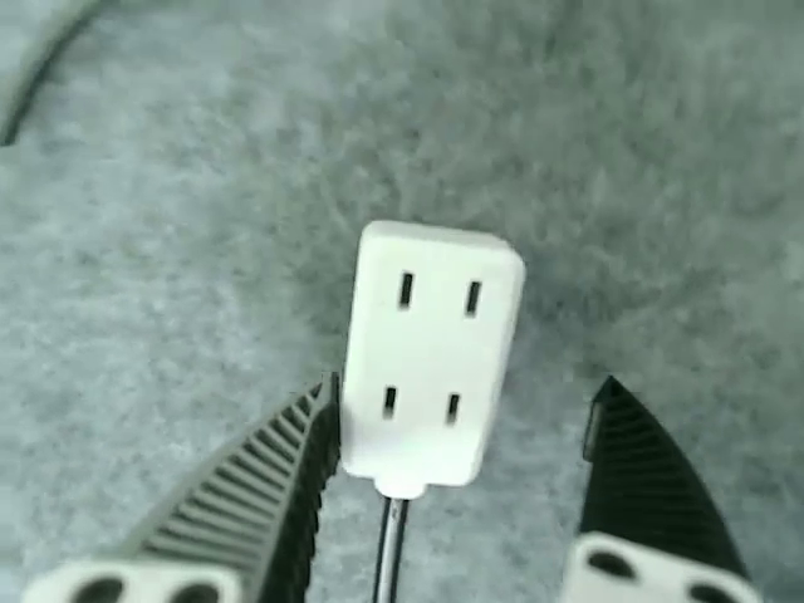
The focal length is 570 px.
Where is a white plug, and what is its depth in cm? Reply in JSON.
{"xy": [436, 289], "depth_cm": 10.1}
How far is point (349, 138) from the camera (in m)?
0.114
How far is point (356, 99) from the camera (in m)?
0.112
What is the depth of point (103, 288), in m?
0.123
